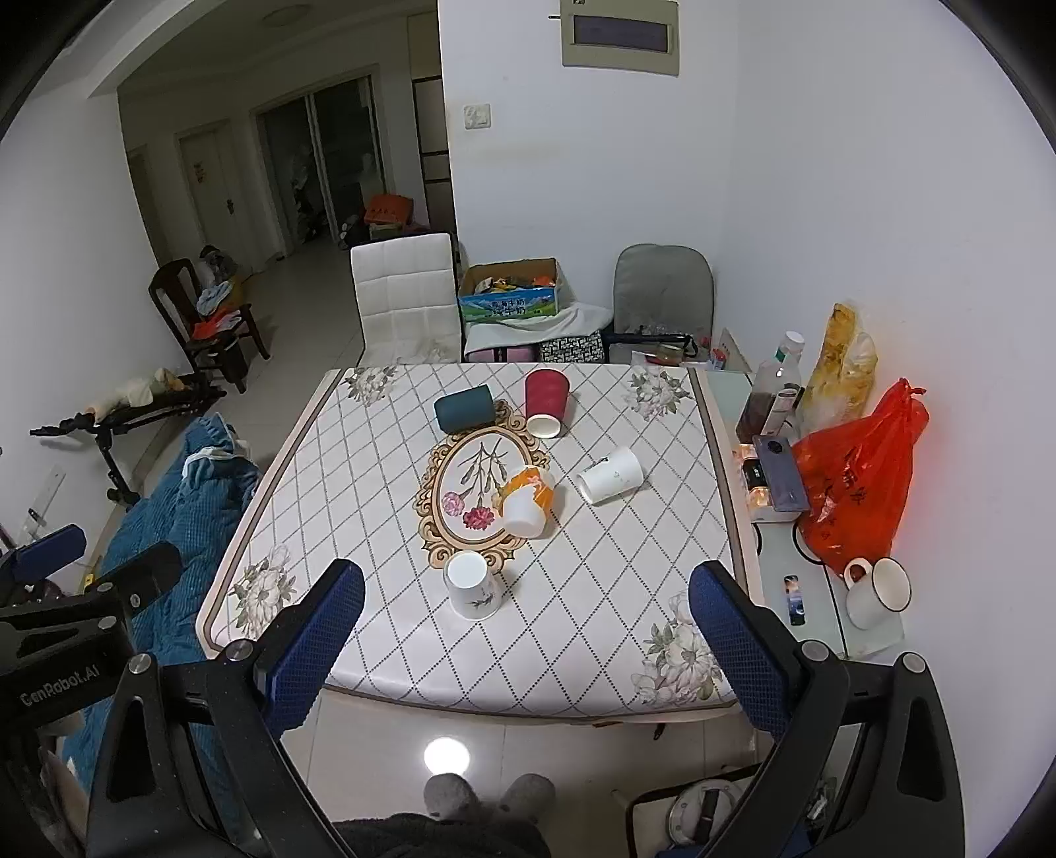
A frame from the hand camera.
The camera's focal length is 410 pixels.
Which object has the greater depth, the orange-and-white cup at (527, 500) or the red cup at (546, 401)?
the red cup
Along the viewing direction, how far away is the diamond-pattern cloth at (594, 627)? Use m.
0.494 m
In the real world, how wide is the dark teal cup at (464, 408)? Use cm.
7.3 cm
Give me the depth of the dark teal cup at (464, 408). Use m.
0.721 m
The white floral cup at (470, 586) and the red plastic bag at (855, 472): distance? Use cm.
57.2 cm
